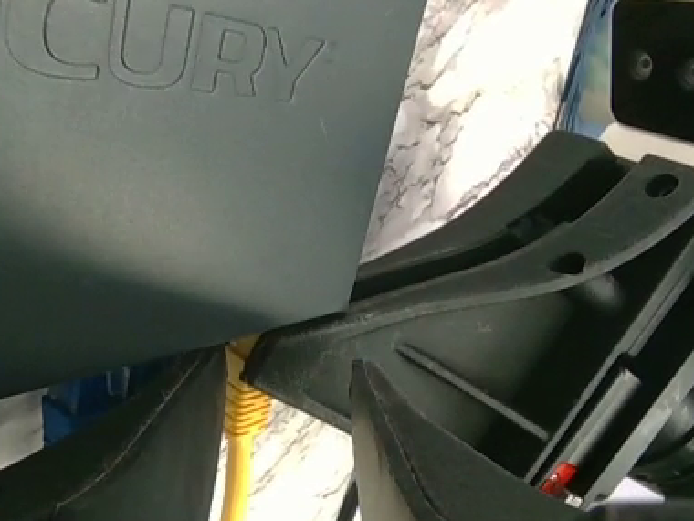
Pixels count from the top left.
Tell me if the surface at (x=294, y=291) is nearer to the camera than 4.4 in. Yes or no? no
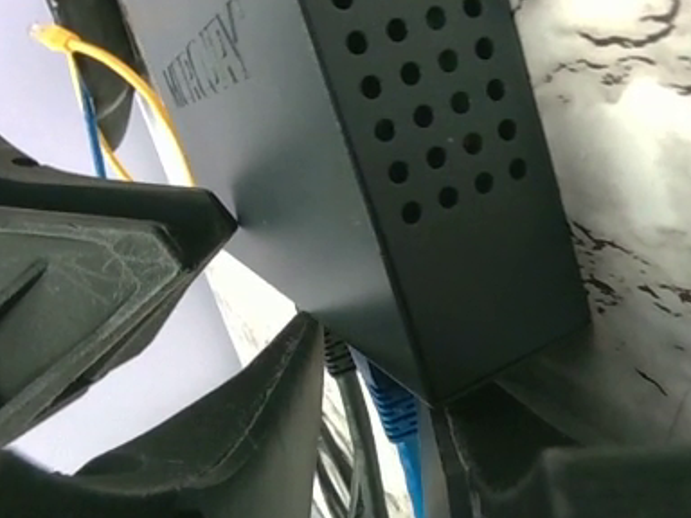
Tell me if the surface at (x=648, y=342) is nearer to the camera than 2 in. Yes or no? no
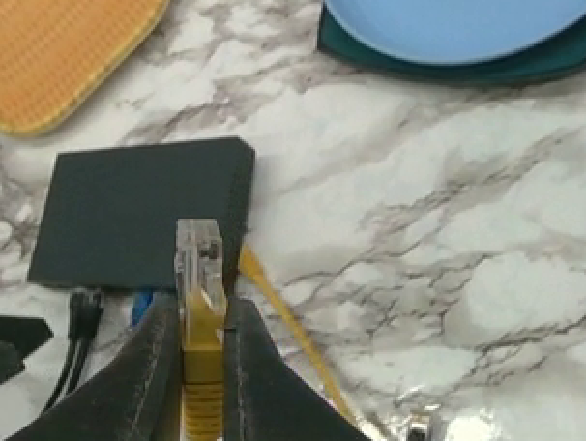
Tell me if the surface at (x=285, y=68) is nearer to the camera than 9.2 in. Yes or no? no
